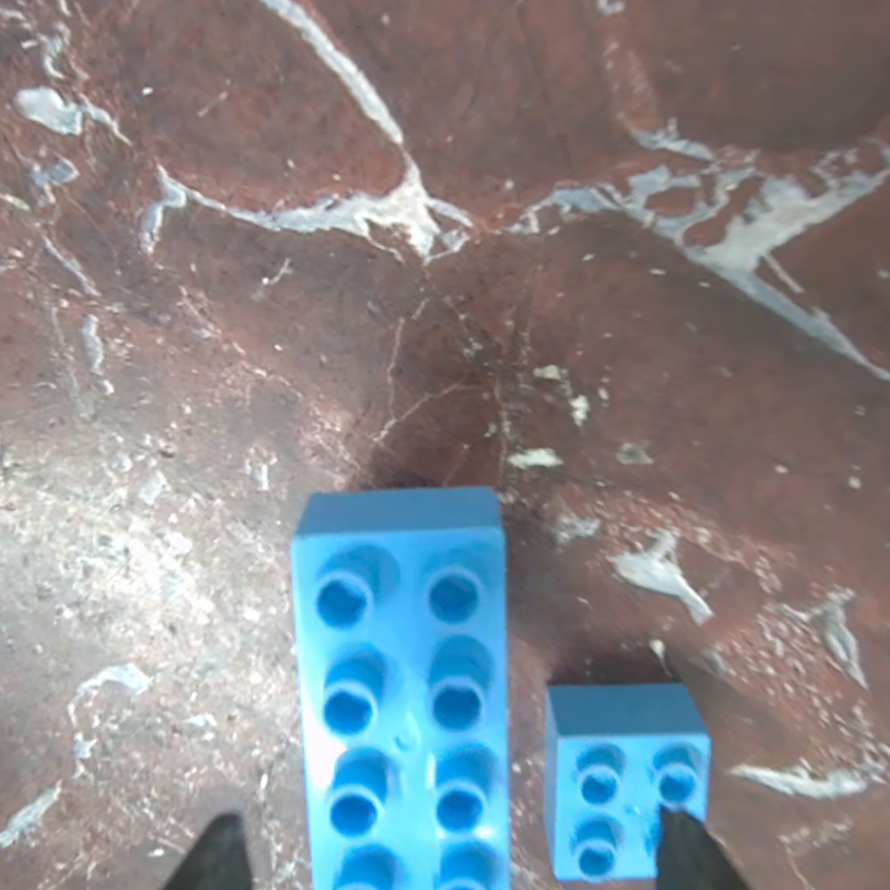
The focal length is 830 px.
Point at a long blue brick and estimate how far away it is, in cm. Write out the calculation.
Pixel: (404, 718)
Opposite edges: (301, 720), (504, 712)
Span in pixels = sqrt((504 - 301)^2 + (720 - 712)^2) = 203 px
True span ≈ 3.0 cm
Distance = focal length * true span / span in pixels = 830 * 3.0 / 203 = 12.3 cm
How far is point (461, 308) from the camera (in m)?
0.17
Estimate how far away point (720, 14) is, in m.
0.16
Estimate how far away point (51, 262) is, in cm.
17.0
